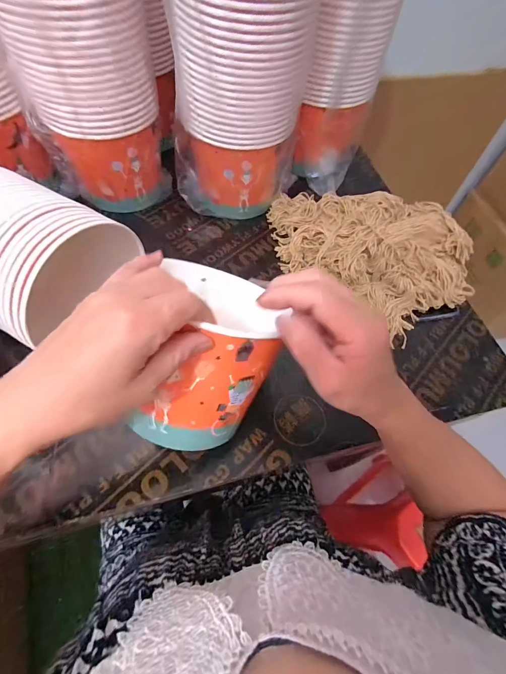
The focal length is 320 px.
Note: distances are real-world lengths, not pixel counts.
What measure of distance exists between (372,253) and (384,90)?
3.794ft

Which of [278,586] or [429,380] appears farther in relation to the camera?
[429,380]

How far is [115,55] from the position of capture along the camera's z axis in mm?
375

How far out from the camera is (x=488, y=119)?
1112 mm

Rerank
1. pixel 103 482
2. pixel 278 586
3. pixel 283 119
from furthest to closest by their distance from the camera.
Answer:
pixel 283 119, pixel 103 482, pixel 278 586

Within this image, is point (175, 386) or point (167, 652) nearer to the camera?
point (167, 652)

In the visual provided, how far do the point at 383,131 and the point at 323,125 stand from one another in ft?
3.313

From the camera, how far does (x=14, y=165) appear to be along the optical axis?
49.0cm

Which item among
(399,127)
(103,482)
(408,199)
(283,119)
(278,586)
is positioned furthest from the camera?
(408,199)

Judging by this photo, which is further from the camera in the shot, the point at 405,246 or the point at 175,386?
the point at 405,246

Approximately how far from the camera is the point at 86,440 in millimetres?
358

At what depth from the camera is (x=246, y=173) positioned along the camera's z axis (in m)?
0.483

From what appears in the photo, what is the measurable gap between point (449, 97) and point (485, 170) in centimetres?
31.3

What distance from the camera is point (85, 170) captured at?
465 mm

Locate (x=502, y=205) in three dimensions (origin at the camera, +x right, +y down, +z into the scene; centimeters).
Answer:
(99.8, -52.8, 126.4)

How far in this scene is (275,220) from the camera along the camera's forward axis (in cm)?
55.2

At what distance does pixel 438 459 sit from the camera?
284 mm

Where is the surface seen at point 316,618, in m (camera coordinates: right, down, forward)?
(0.040, 0.177, 0.198)

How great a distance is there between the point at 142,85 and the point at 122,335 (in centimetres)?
43.0

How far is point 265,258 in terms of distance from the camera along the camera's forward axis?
51.2 centimetres

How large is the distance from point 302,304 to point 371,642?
20.8 centimetres

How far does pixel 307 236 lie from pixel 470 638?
18.38 inches

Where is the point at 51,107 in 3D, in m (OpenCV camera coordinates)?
(-0.257, -0.293, 0.403)
